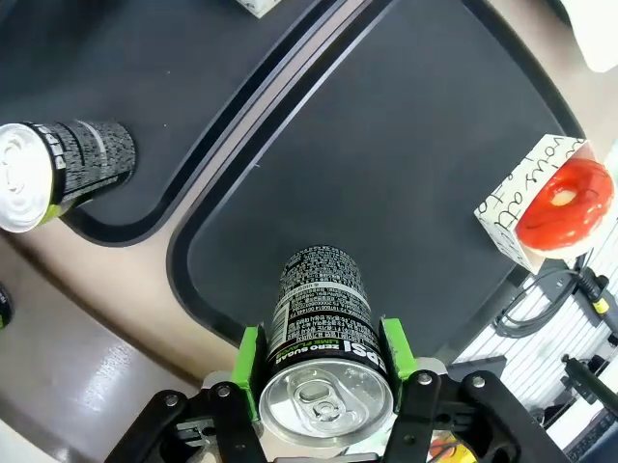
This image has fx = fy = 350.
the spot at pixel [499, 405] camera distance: 80 mm
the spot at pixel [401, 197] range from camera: 260 mm
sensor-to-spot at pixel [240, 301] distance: 273 mm
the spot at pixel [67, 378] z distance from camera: 281 mm
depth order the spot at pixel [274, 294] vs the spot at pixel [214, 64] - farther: the spot at pixel [274, 294]
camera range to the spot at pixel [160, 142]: 224 mm
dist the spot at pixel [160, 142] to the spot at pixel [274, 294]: 145 mm
